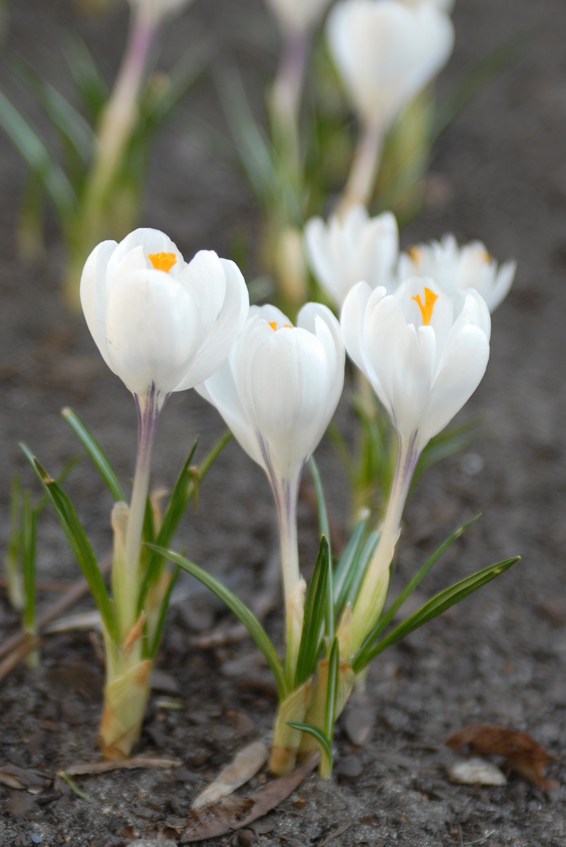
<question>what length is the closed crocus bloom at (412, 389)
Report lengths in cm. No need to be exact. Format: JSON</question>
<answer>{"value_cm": 8}</answer>
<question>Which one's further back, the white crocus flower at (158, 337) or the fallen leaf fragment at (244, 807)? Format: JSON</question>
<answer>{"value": "fallen leaf fragment"}</answer>
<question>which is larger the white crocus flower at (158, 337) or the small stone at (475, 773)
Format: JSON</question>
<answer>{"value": "white crocus flower"}</answer>
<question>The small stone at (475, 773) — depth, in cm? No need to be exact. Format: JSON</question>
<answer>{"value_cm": 33}</answer>
